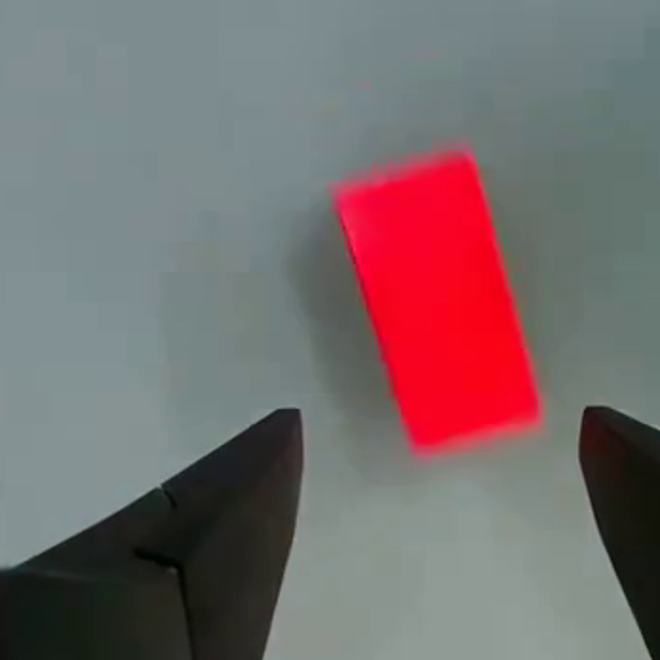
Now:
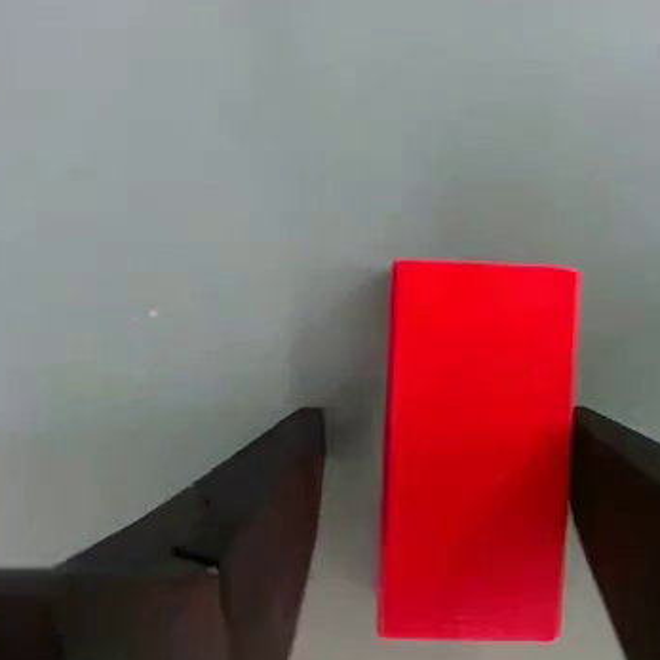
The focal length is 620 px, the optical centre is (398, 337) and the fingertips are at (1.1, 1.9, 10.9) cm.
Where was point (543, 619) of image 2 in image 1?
[534, 408]
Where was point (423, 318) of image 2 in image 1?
[376, 253]
